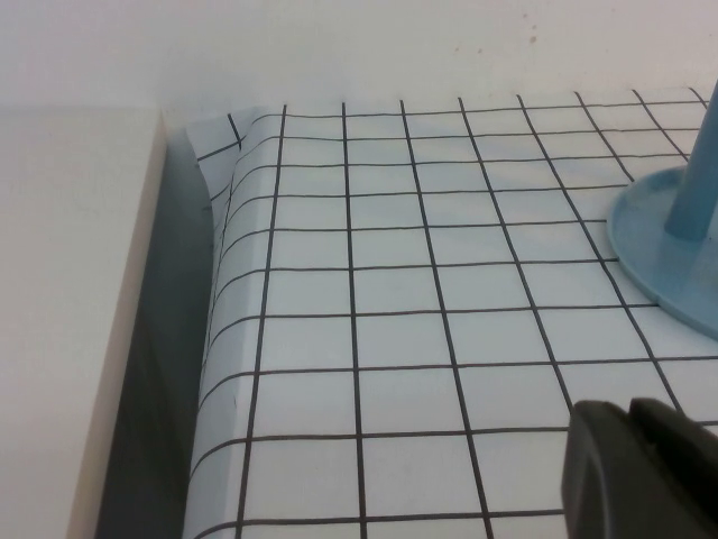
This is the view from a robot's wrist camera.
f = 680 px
Question: I'd like the distance from the camera to the table @ [370, 326]. Give it in cm.
Answer: 36.2

Question: Quick one: depth of point [221, 137] in cm?
Answer: 57.5

Question: Quick check: how far is point [221, 137] from the table @ [370, 326] in cm?
Answer: 28.5

Question: Is point [377, 441] nearer to the camera than point [662, 198], or the other way round?
Answer: point [377, 441]

Question: Camera-wise, point [348, 500] or point [463, 253], which is closer?
Answer: point [348, 500]

Question: Tell me how far into the scene point [582, 26] sits, measured from the camera. Give it in cm.
Answer: 55.5

Question: Quick one: depth of point [281, 21] in cm?
Answer: 53.6

